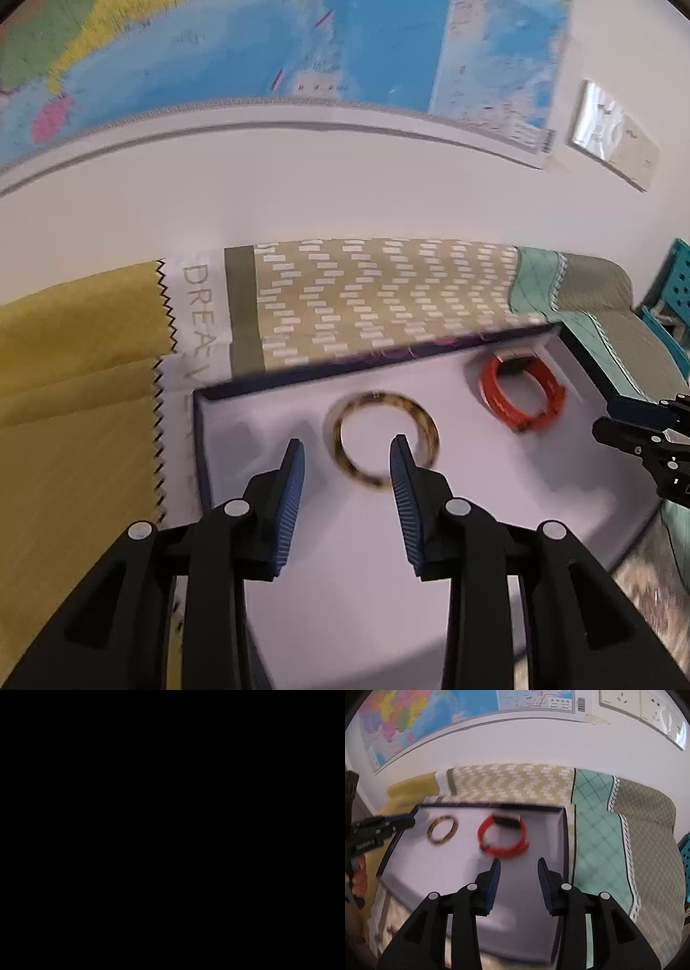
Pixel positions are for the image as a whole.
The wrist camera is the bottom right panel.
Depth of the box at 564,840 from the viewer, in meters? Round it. 0.15m
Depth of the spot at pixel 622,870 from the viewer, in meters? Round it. 0.13m
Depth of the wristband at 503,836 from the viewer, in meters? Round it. 0.18m
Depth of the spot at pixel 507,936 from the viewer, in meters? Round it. 0.10m
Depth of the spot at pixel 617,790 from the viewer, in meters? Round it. 0.21m
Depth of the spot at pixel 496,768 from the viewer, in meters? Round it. 0.25m
